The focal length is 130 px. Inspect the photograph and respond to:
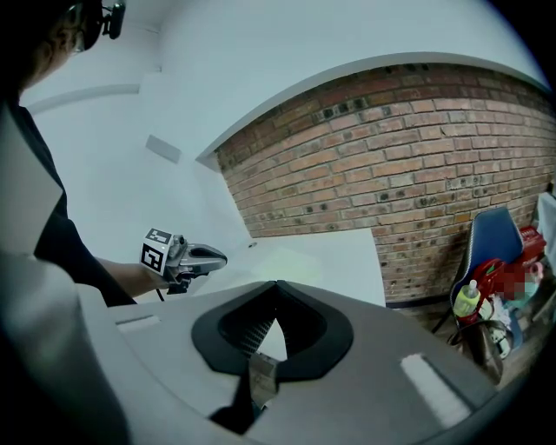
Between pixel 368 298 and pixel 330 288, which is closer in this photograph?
pixel 368 298

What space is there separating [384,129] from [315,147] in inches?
11.94

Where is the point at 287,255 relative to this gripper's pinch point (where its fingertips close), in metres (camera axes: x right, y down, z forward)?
(0.044, 0.133, 0.538)

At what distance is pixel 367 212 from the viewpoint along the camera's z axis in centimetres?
55.9

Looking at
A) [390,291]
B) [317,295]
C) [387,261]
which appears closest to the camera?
[317,295]

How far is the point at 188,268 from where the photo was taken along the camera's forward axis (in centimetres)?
23.9

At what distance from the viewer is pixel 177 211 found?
700 mm

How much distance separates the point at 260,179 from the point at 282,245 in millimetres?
402

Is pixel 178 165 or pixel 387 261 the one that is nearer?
pixel 387 261

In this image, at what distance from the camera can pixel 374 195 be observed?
512 millimetres

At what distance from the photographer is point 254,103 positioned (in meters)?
0.411

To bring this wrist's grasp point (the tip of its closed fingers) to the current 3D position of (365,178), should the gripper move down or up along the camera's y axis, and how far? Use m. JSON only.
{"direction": "up", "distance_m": 0.226}

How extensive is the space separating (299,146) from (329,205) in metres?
0.320

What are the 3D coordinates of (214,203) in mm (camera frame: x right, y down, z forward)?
(-423, -93, 792)

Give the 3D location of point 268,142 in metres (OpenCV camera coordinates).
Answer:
(-0.055, -0.385, 0.616)

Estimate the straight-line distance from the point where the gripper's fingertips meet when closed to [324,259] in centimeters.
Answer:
47.1

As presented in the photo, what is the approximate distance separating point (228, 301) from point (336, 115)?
0.661m

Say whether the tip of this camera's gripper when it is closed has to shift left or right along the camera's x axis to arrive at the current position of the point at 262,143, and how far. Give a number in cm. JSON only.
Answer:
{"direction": "left", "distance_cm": 8.2}

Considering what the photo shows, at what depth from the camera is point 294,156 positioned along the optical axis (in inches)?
23.47

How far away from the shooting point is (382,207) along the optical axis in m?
0.516

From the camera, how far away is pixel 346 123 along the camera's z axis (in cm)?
43.8

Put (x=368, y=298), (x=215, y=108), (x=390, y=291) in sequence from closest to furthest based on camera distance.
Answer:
(x=368, y=298), (x=215, y=108), (x=390, y=291)

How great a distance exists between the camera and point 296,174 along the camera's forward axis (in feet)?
2.071

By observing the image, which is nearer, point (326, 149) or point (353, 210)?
point (326, 149)

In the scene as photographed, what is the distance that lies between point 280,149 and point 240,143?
10.11 inches

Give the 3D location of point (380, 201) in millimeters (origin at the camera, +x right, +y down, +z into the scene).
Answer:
(455, -77, 509)

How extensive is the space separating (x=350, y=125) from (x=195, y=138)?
2.579 feet
